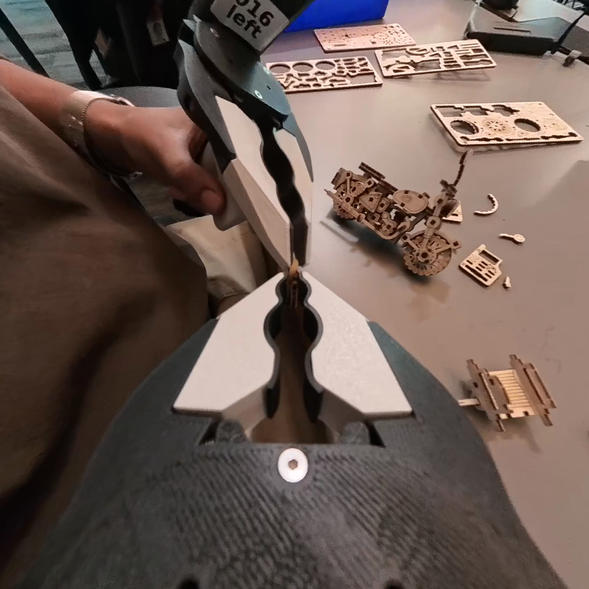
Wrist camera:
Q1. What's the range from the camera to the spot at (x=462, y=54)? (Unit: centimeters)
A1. Roughly 39 cm

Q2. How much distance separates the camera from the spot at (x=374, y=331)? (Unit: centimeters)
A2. Roughly 9 cm

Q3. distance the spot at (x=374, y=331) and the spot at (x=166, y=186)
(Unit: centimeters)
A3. Roughly 21 cm

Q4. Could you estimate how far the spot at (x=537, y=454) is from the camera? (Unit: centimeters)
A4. Roughly 15 cm

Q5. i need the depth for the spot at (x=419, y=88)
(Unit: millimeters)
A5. Roughly 367 mm

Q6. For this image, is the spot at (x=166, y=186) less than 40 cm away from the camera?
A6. Yes

